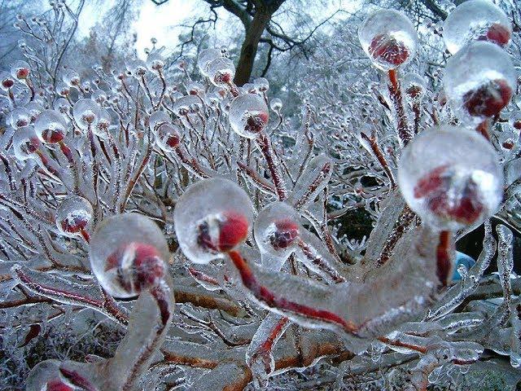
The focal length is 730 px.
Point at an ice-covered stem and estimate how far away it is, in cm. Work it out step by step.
Position in the image: (399, 107)
Edge pixels: (391, 69), (406, 144)
Span in pixels = sqrt((406 - 391)^2 + (144 - 69)^2) = 76 px
Real span: about 2.8 cm
Distance from the camera = focal length * real span / span in pixels = 730 * 2.8 / 76 = 26.9 cm
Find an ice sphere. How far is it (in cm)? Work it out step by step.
Position in the image: (451, 177)
Edge pixels: (407, 146), (495, 210)
Span in pixels = sqrt((495 - 407)^2 + (210 - 146)^2) = 109 px
Real span: about 2.6 cm
Distance from the camera = focal length * real span / span in pixels = 730 * 2.6 / 109 = 17.4 cm
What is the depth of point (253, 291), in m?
0.204
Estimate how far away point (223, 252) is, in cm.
19.6
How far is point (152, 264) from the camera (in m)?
0.197
